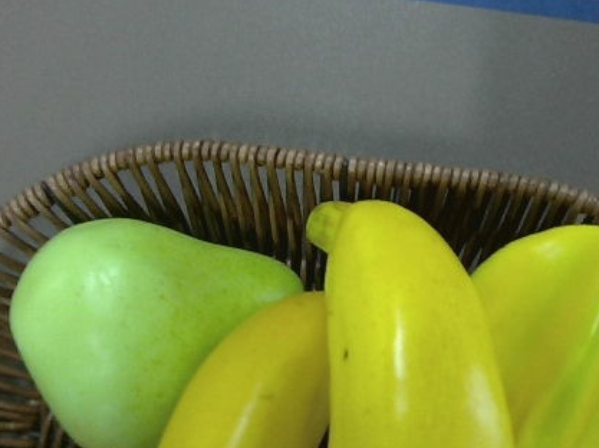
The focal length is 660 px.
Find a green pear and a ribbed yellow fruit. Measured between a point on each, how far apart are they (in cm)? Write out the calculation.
Green pear: pixel (131, 320), depth ≈ 19.2 cm
Ribbed yellow fruit: pixel (589, 364), depth ≈ 16.1 cm
Gap across the image ≈ 12.2 cm
Depth gap = 19.2 - 16.1 = 3.1 cm
Distance = sqrt(gap across the image^2 + depth gap^2) = sqrt(12.2^2 + 3.1^2) = 12.6 cm
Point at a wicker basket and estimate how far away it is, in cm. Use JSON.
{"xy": [231, 168], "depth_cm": 22.5}
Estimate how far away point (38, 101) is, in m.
0.286
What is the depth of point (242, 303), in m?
0.204
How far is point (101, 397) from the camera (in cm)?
19.1
